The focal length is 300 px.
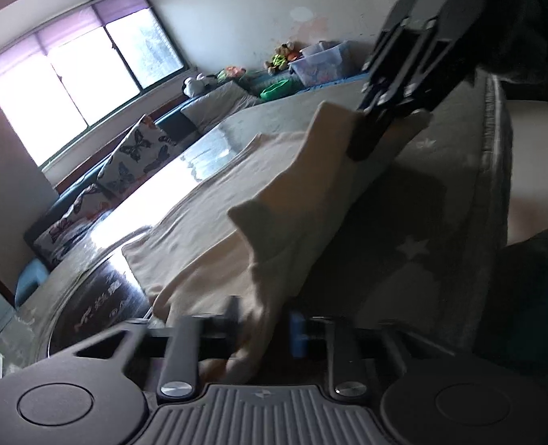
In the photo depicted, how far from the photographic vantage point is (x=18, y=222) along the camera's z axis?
147.5 centimetres

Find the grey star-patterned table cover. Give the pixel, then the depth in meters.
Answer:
(415, 250), 0.165 meters

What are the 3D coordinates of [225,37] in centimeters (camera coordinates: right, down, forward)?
(-45.0, -178.0, 245.9)

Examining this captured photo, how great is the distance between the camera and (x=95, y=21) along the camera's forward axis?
6.948 feet

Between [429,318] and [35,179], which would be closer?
[429,318]

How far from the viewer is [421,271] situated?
0.15 metres

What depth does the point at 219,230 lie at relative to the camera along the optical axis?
0.29 m

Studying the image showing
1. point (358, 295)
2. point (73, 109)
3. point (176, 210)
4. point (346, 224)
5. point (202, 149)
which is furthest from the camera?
point (73, 109)

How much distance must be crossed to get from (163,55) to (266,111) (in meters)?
2.93

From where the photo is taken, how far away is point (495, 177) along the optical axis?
172 mm

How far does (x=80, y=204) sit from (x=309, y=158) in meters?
1.93

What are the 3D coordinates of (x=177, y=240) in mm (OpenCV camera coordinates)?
(-105, 20, 315)

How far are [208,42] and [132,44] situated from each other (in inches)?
33.11

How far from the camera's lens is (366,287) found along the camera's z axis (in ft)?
0.53

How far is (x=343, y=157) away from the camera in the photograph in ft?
0.62

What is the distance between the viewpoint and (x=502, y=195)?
163mm

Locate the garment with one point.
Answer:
(222, 205)

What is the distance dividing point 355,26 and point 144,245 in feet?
7.13

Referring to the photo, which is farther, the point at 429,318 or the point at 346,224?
the point at 346,224
